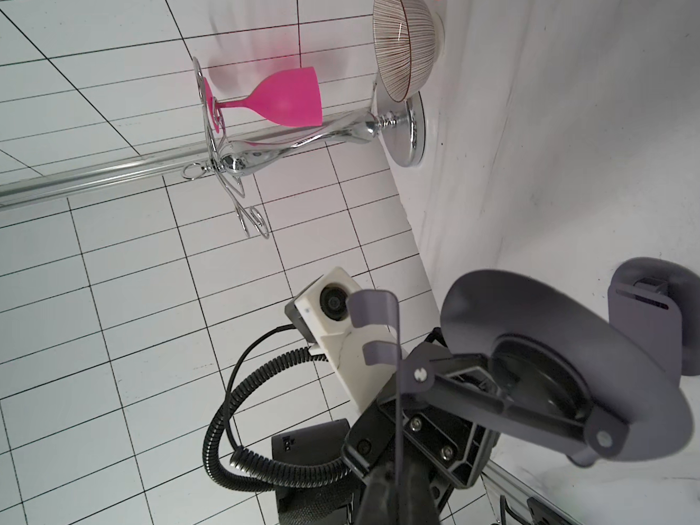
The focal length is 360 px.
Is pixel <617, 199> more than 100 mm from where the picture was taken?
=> Yes.
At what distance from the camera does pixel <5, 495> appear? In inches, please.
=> 26.0 in.
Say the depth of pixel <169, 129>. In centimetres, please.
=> 73.8 cm.
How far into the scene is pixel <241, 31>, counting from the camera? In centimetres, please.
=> 56.6 cm.
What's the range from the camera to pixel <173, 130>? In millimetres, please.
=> 741 mm.
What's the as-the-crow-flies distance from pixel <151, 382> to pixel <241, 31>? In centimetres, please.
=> 58.4 cm.
